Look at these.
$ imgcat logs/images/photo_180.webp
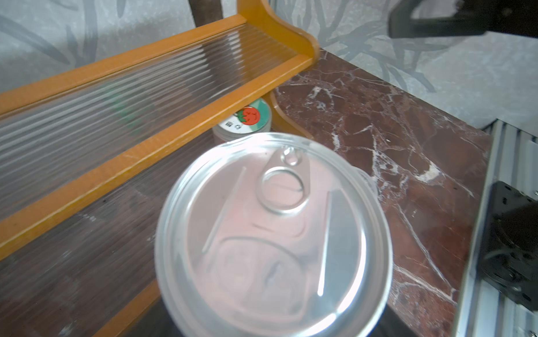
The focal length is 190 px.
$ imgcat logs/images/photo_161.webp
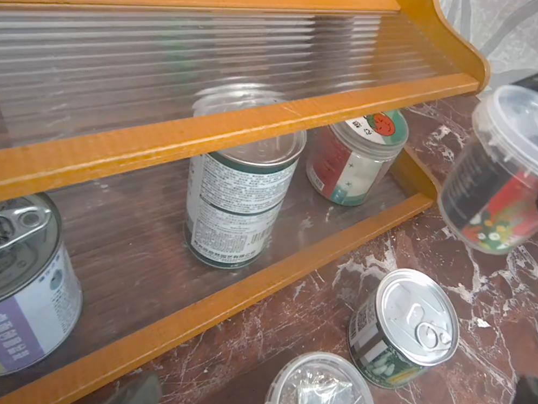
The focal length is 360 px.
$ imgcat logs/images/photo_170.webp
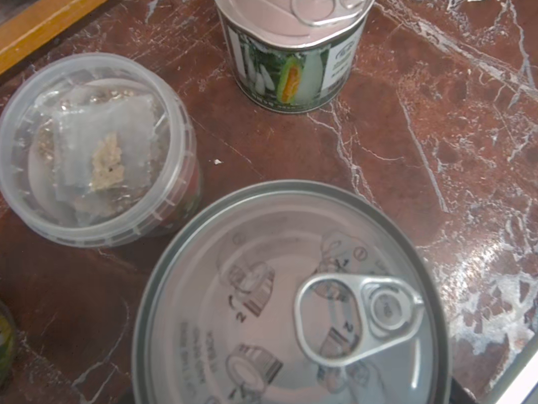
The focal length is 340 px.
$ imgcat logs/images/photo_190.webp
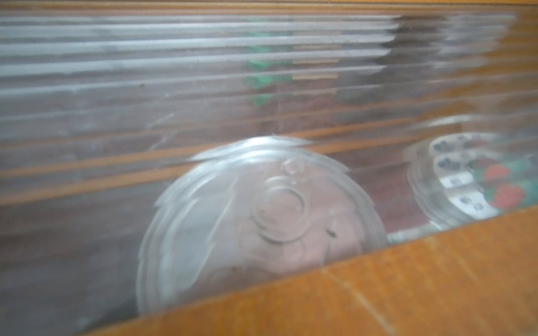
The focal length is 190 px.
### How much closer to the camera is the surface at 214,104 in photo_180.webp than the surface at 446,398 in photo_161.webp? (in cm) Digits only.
12

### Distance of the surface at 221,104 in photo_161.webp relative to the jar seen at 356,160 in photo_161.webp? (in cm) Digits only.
16

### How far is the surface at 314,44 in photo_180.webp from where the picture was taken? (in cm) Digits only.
24

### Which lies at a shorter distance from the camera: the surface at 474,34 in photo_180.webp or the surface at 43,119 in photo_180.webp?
surface at 474,34 in photo_180.webp

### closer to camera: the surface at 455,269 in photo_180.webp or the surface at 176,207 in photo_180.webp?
surface at 176,207 in photo_180.webp

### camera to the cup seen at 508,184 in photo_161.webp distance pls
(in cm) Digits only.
15

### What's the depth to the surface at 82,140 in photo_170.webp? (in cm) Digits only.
13

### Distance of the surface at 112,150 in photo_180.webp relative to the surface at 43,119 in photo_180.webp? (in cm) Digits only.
7

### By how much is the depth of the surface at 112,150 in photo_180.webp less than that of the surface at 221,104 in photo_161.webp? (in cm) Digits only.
7

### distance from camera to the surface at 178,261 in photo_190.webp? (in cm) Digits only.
7

